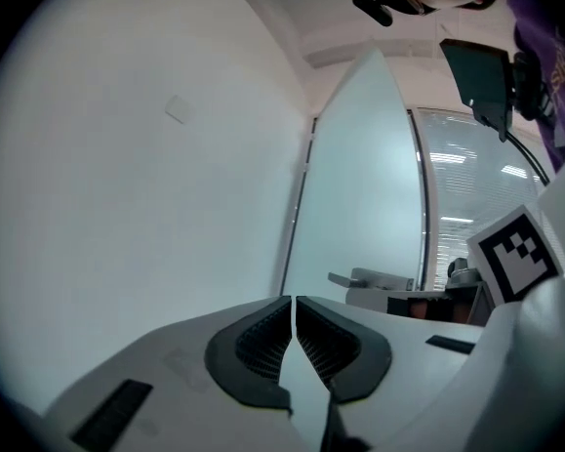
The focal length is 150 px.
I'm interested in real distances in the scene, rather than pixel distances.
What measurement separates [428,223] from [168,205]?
1.272m

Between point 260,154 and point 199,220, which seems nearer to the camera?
point 199,220

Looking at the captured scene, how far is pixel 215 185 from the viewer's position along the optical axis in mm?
589

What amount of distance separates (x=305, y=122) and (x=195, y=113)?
105.0 centimetres

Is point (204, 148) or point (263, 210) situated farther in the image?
point (263, 210)

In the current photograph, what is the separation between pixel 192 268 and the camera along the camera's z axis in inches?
21.01

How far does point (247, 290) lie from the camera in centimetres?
80.9

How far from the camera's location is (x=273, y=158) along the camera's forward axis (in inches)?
35.21

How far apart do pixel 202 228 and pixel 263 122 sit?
0.699 metres

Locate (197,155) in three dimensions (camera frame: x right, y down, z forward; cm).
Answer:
(-33.3, -27.1, 50.1)

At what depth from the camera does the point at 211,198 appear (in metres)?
0.583

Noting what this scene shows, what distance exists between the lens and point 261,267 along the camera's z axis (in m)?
0.895

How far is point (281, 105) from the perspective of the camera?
881mm

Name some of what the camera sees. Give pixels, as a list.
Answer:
- door (369, 170)

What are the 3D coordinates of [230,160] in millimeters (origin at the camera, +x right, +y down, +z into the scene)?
(-243, -303, 637)

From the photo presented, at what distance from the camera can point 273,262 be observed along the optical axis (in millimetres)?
1007

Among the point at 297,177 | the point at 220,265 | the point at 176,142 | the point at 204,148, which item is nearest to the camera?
the point at 176,142

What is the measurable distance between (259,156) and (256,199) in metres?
0.248
